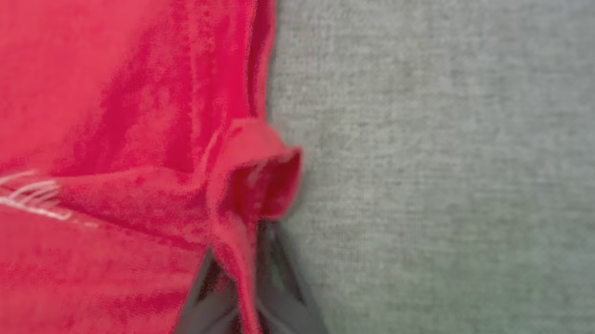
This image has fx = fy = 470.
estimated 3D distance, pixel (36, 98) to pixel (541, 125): 11 centimeters
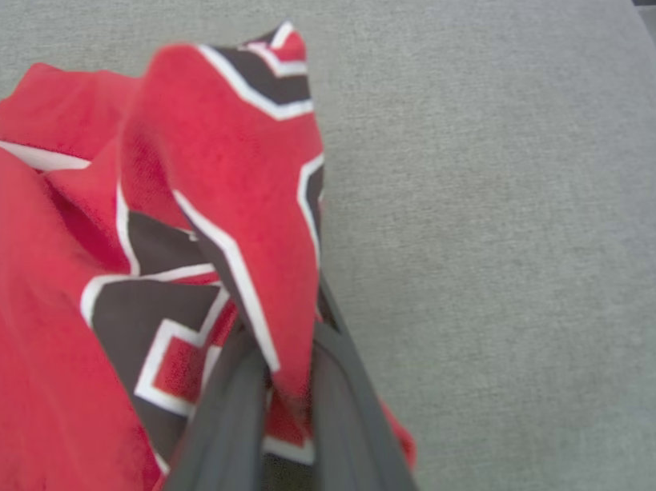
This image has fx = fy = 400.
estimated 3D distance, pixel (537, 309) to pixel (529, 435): 5 centimeters
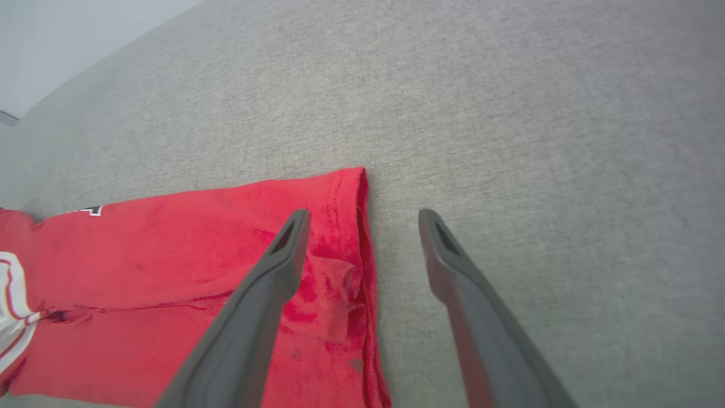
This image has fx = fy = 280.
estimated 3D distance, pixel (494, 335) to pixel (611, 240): 11 centimeters
